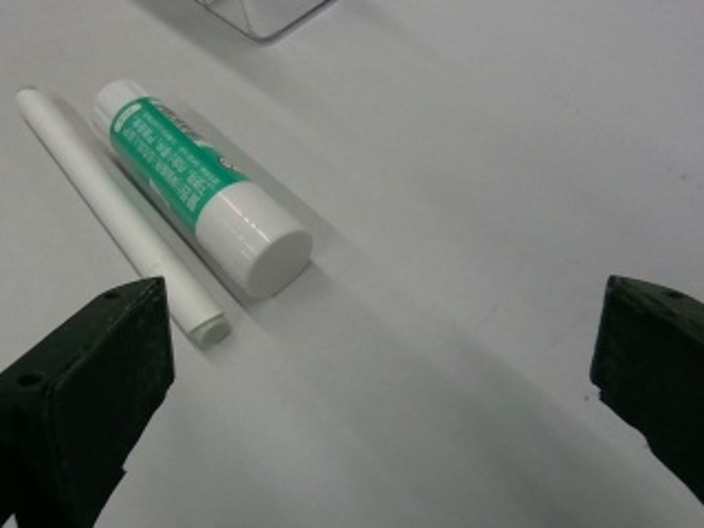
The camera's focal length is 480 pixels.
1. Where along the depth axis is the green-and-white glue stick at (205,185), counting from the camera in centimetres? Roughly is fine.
14 centimeters
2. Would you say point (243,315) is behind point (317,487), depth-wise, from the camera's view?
yes
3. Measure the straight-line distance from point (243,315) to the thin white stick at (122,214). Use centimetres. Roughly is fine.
6 centimeters
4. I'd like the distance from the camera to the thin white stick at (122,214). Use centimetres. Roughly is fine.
16 centimeters
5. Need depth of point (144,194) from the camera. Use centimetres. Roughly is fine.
17 centimeters
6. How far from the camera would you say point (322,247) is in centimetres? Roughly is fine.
16 centimeters
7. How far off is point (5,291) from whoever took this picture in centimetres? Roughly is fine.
16 centimeters
